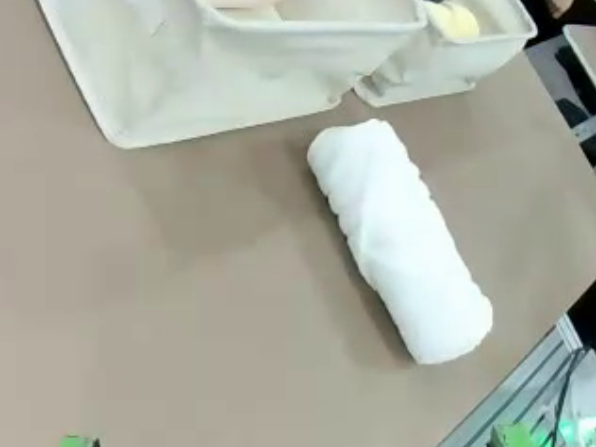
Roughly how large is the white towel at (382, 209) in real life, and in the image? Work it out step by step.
Actual size ≈ 20.8 cm
Edge pixels: (338, 127), (461, 354)
Apparent size = √((461 − 338)² + (354 − 127)²) = 258 px
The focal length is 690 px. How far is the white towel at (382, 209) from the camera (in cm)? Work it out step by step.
Depth = focal length × actual size ÷ apparent size = 690 × 20.8 ÷ 258 = 55.6 cm
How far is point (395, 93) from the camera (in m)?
0.713
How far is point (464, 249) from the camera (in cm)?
70.1
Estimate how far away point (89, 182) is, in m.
0.441
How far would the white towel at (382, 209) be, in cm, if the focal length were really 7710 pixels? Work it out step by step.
Depth = focal length × actual size ÷ apparent size = 7710 × 20.8 ÷ 258 = 621.6 cm
